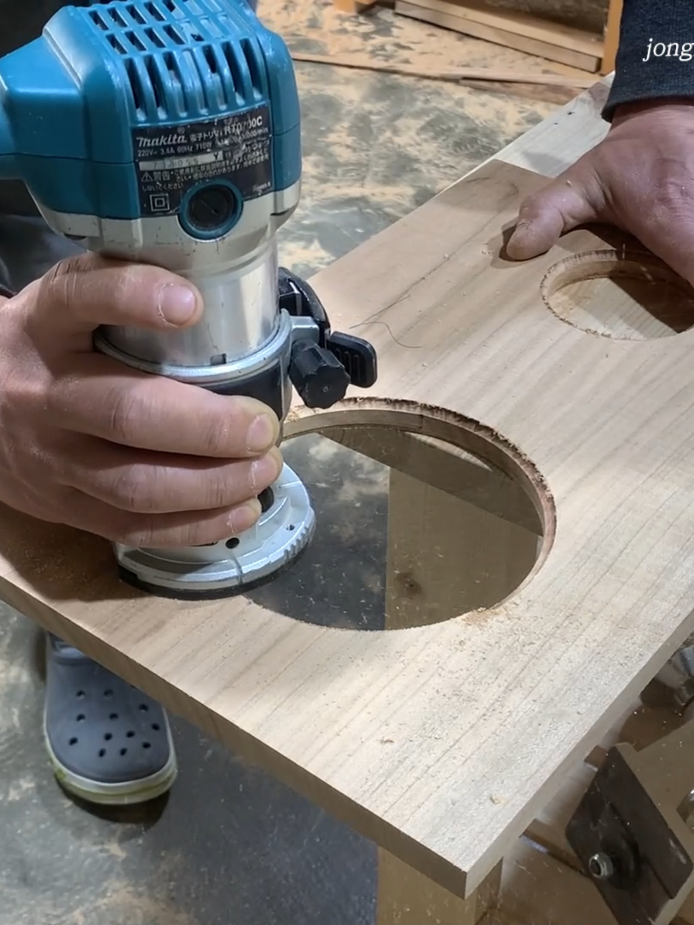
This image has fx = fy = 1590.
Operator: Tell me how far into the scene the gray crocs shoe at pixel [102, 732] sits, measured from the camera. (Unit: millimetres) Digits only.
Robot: 1145
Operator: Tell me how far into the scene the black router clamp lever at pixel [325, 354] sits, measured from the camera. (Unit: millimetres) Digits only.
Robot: 647
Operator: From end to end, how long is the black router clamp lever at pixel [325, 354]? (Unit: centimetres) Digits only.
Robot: 6.0
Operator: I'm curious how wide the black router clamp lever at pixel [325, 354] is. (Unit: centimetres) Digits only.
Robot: 3.2
